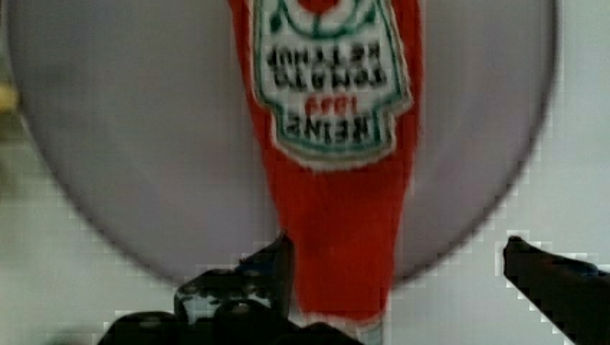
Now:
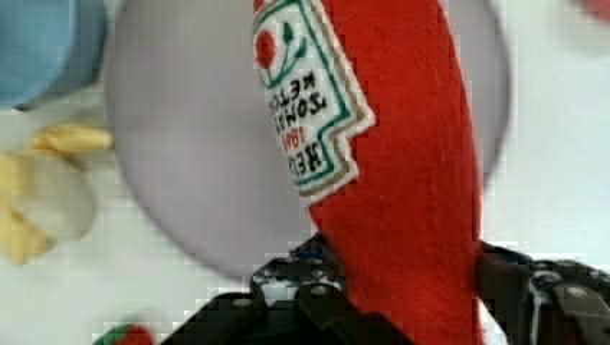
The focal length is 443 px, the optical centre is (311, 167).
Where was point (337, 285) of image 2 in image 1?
on the gripper
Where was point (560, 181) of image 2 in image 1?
out of view
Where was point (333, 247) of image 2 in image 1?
on the gripper
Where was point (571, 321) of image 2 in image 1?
on the gripper
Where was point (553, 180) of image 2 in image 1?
out of view
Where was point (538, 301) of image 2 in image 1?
on the gripper
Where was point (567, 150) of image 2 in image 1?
out of view
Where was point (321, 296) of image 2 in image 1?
on the gripper
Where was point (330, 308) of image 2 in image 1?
on the gripper
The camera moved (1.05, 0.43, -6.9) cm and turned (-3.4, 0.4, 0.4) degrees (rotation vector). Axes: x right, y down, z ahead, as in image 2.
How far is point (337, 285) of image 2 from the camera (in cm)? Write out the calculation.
In image 1: it moves with the camera, so can't triangulate
Depth by eye ≈ 11.8 cm
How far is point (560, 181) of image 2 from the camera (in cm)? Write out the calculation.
In image 1: out of view, so can't triangulate
Depth by eye ≈ 28.1 cm
